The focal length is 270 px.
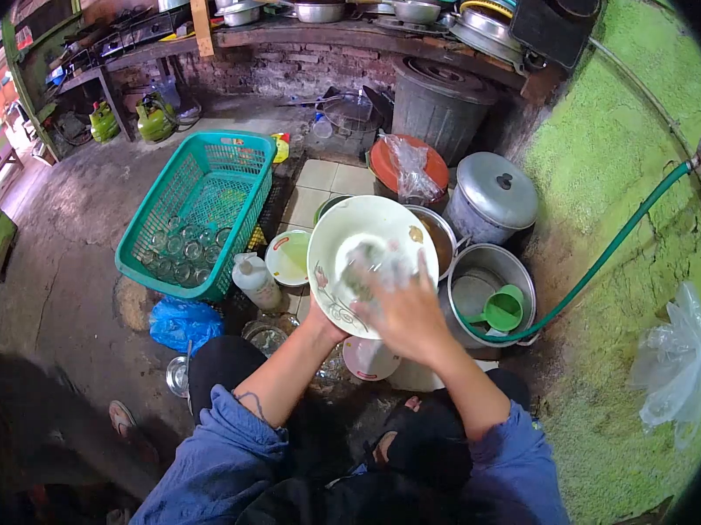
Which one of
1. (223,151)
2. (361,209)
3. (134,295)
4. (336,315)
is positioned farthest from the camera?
(223,151)

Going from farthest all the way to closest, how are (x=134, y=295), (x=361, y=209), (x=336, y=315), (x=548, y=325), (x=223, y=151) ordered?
(x=223, y=151) → (x=134, y=295) → (x=548, y=325) → (x=361, y=209) → (x=336, y=315)

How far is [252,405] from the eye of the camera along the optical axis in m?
0.296

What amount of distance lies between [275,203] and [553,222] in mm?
1024

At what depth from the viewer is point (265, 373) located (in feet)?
1.065

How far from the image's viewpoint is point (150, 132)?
110.0 cm

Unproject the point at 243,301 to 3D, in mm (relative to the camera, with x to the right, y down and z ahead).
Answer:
(-364, 136, 869)

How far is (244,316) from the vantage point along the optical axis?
0.873 metres

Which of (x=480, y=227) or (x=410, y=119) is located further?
(x=410, y=119)

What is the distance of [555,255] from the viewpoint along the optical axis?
0.704 meters

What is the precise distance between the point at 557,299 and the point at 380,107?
131.6cm

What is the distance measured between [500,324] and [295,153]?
111.6 cm

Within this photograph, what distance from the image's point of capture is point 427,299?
350 millimetres

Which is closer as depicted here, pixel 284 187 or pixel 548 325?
pixel 548 325

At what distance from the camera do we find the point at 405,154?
0.917m

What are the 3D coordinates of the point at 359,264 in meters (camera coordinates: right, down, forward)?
(0.013, 0.002, 0.371)

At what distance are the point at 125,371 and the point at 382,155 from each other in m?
1.234

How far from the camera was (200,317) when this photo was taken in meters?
0.743

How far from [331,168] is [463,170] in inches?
23.69

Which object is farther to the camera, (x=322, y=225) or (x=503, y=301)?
(x=503, y=301)

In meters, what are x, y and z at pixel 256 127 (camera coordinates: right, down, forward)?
(-0.475, -0.683, 1.187)

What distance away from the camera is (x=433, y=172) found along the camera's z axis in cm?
98.7

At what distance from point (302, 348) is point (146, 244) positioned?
2.641 feet
